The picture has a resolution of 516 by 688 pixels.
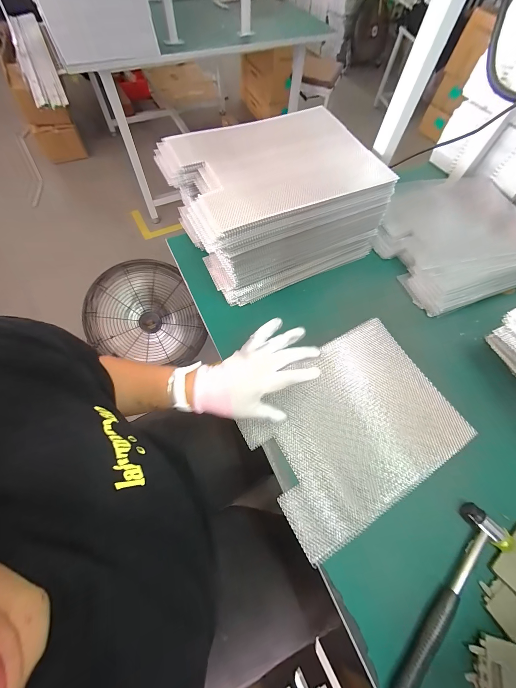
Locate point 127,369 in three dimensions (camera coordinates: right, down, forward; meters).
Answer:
(-0.195, 0.038, 0.396)

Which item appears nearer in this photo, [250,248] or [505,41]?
[250,248]

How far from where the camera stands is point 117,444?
0.883ft

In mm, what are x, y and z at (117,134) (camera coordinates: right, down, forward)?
(-919, -1373, 1731)

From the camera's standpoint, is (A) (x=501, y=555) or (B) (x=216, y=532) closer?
(A) (x=501, y=555)

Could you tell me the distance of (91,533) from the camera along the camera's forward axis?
0.221 metres

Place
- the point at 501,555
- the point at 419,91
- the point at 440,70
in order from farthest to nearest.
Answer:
the point at 440,70
the point at 419,91
the point at 501,555

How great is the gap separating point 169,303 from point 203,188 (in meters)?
0.633

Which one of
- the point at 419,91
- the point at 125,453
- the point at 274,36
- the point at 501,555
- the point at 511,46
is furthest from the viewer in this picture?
the point at 274,36

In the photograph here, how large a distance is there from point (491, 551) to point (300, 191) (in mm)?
636

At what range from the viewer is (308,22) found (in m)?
1.060

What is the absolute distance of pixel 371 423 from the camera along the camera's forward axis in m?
0.429

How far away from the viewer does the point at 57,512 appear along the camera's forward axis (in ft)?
0.677

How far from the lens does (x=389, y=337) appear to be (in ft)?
1.622

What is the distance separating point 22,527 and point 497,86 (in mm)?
1061

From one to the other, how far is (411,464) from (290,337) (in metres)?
0.274

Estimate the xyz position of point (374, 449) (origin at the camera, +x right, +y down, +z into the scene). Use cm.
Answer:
(18.1, 16.4, 41.1)

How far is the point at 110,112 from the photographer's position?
181.9cm

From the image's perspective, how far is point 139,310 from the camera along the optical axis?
3.259 ft

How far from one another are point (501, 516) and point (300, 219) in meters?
0.533

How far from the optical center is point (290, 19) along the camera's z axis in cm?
104.1

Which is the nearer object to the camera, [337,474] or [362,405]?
[337,474]

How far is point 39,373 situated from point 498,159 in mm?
976
